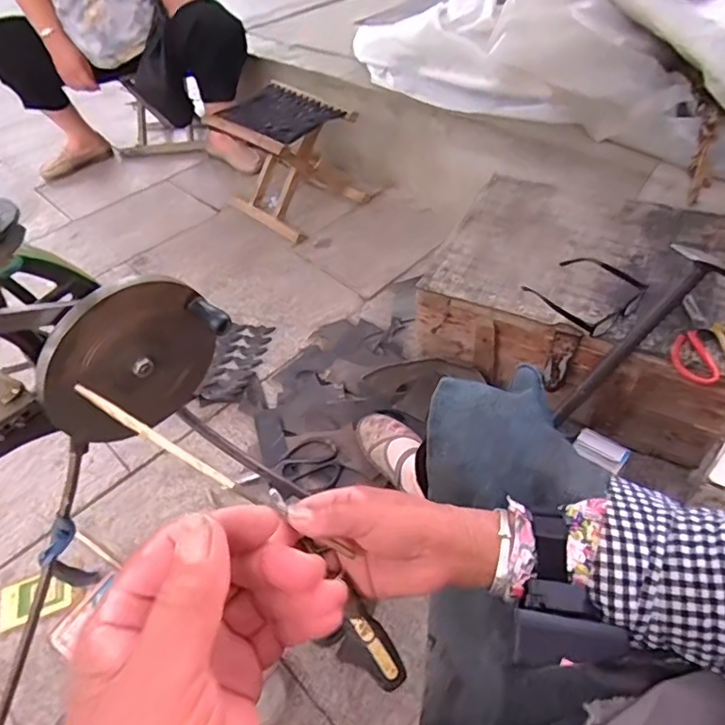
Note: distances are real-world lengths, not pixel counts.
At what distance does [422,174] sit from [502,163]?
243 mm

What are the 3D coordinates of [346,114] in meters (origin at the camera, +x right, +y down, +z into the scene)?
(-0.040, -0.605, 1.333)

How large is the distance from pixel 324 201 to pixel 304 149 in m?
0.16

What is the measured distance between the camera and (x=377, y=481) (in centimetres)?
92.8

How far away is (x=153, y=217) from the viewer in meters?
1.54

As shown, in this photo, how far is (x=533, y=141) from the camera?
1.14m

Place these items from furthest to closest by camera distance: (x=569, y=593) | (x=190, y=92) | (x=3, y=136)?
(x=3, y=136), (x=190, y=92), (x=569, y=593)

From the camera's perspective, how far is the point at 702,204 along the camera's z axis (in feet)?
3.04

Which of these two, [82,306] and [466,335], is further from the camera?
[466,335]

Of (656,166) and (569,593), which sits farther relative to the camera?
(656,166)

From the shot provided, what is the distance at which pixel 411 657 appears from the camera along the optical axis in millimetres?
782

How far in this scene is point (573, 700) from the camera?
1.190 feet

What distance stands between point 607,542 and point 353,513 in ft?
0.53

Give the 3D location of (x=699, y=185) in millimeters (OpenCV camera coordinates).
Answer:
(580, -306, 942)

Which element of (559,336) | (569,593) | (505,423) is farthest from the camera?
(559,336)

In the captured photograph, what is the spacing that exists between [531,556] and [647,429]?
2.130 feet

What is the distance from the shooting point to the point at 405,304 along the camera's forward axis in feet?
3.98

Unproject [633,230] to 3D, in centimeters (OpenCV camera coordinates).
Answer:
(46.1, -22.5, 93.0)

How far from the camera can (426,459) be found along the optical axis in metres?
0.49

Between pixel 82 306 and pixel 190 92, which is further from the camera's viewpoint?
pixel 190 92

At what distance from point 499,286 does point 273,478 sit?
1.567 feet

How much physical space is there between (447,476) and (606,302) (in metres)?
0.54

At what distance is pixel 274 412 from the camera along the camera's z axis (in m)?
1.06
